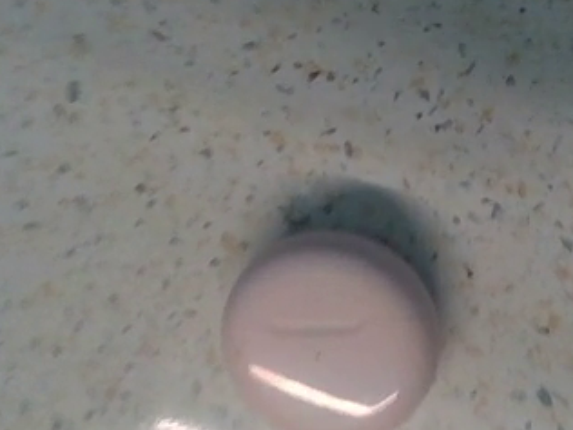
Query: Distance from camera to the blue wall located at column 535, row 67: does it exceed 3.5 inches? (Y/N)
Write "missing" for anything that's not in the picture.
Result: missing
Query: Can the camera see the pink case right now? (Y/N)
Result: Y
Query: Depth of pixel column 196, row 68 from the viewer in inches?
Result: around 6.8 inches
